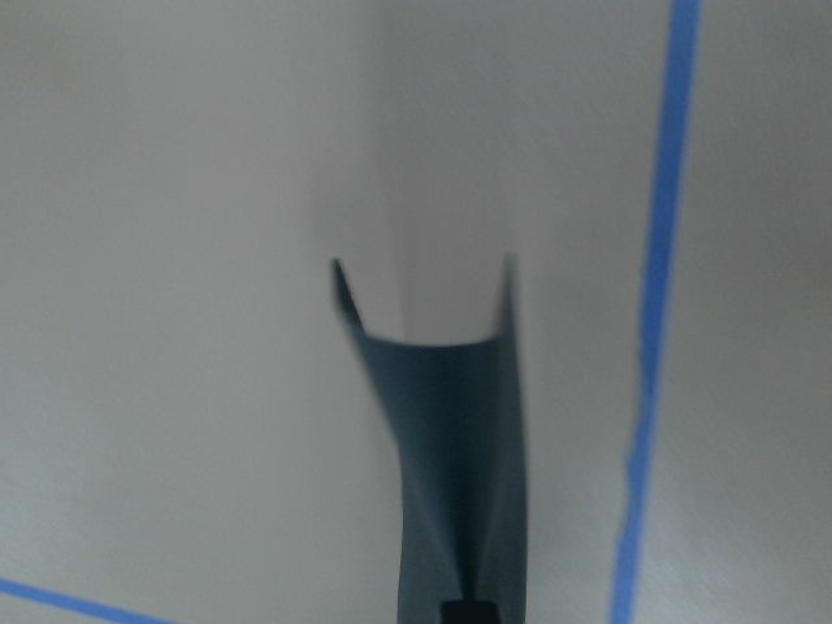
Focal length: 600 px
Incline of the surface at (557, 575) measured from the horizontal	0°
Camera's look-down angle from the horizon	71°
